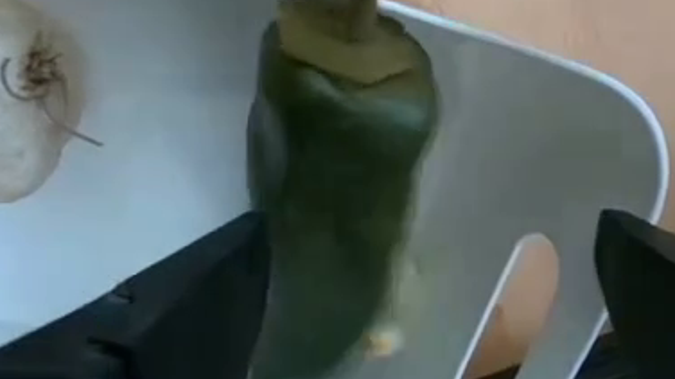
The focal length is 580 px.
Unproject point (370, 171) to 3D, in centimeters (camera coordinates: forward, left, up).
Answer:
(10.3, -0.6, 0.3)

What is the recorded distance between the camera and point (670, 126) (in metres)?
0.187

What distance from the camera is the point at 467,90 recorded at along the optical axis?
15.8 cm

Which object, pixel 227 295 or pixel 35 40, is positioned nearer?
pixel 227 295

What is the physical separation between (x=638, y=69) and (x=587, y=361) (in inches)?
4.35

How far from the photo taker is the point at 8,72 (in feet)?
0.373

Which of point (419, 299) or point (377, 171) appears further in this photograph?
point (419, 299)

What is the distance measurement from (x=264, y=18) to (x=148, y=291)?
0.324 feet

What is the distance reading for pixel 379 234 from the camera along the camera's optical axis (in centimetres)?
11.5

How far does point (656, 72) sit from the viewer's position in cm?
17.7

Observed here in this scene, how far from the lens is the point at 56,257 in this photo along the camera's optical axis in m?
0.183

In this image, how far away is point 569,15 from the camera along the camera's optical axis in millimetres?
166

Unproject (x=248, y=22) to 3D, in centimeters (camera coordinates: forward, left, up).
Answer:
(15.7, 2.4, 4.5)

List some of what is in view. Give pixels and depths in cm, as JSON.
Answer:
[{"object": "white tray", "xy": [176, 67], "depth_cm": 16.1}, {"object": "dark green pepper", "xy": [338, 175], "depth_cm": 10.3}]

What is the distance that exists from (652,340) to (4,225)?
16.9 centimetres

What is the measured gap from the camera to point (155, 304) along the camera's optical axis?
7.3cm

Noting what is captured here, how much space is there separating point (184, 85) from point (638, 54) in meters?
0.138

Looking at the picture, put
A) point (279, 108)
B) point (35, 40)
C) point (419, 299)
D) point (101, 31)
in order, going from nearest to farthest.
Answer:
point (279, 108)
point (35, 40)
point (101, 31)
point (419, 299)
